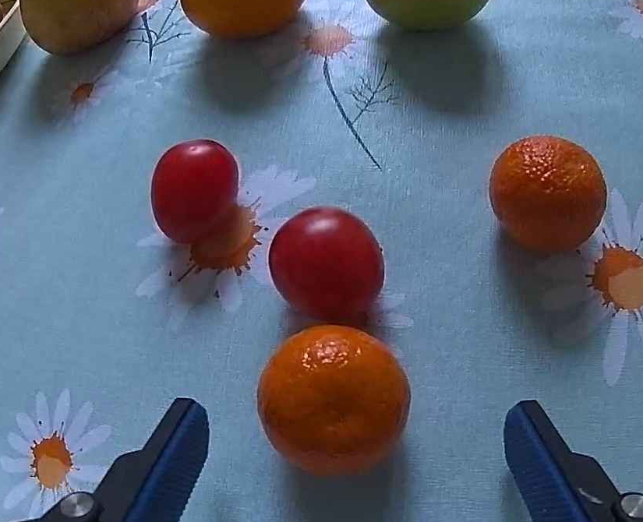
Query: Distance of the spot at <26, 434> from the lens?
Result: The spot at <26, 434> sits about 14.4 cm away.
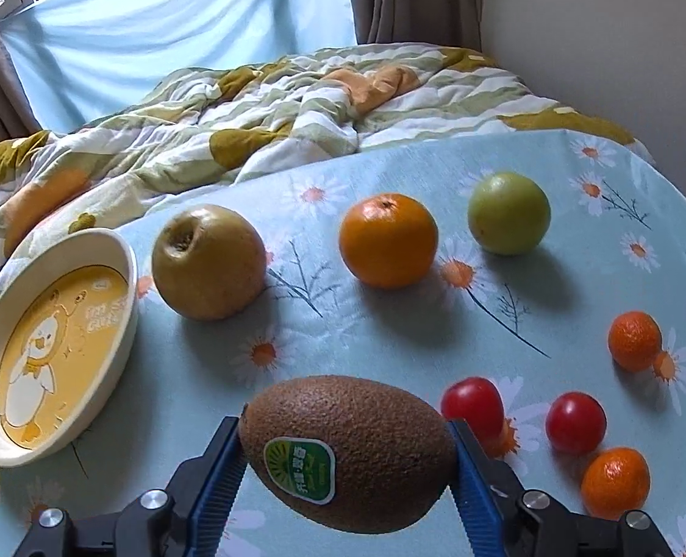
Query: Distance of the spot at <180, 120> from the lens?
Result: The spot at <180, 120> sits about 87.1 cm away.
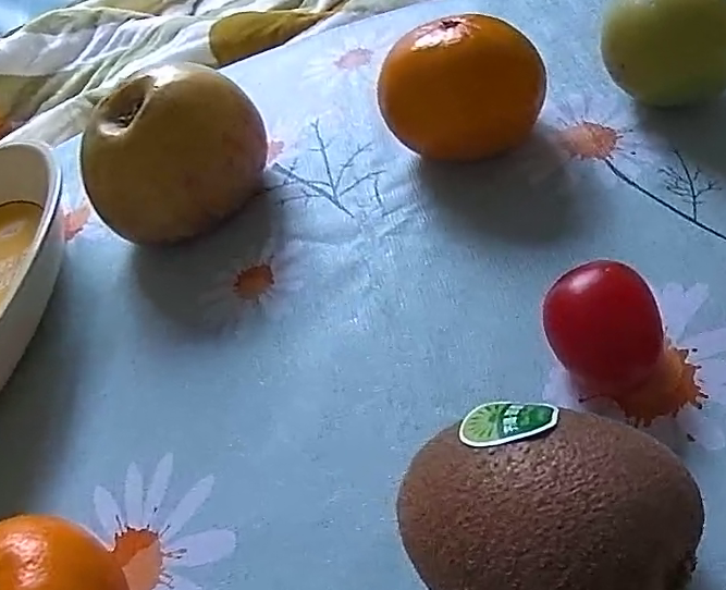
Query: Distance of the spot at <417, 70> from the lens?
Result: The spot at <417, 70> sits about 21.4 cm away.
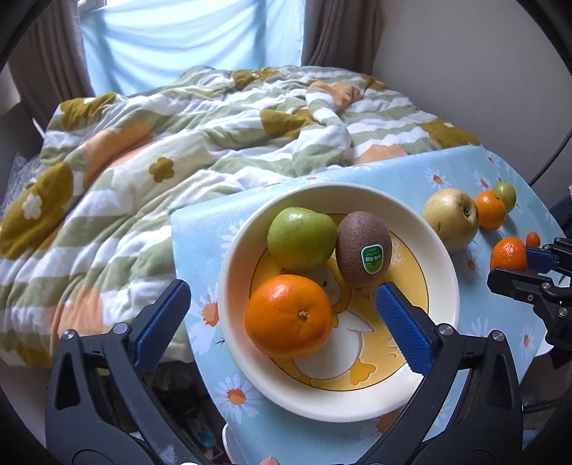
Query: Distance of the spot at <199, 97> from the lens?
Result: The spot at <199, 97> sits about 64.6 cm away.
